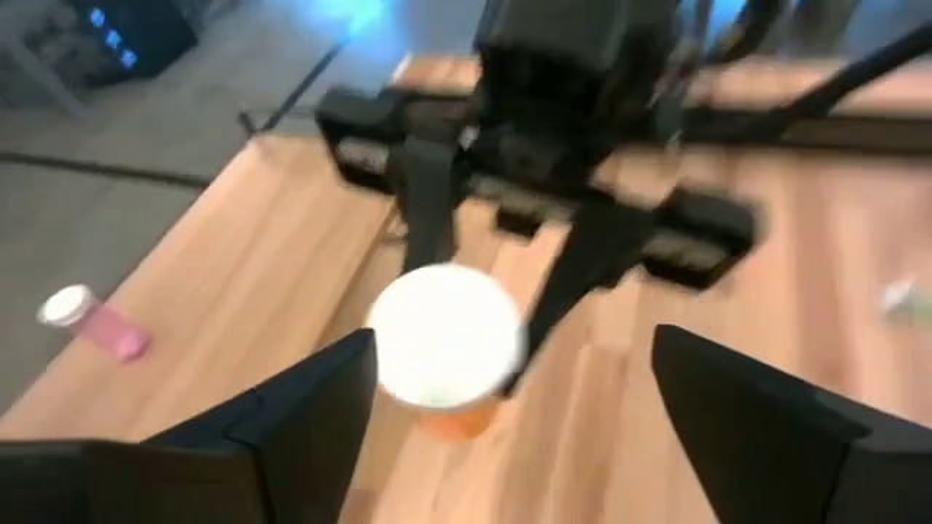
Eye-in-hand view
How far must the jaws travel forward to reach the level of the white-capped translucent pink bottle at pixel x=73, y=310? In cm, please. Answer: 16.5
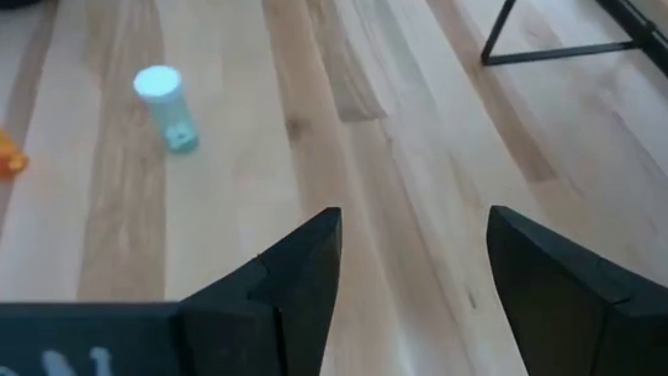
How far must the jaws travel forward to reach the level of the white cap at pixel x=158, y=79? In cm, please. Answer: 14.9
